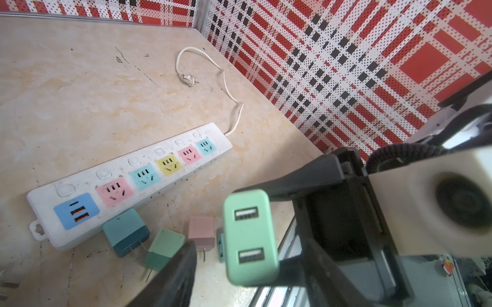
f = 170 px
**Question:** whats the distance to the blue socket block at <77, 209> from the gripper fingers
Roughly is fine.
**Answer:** 25 cm

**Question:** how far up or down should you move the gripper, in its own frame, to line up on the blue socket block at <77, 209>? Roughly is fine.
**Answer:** down by 7 cm

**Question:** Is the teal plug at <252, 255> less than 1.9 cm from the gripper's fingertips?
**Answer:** yes

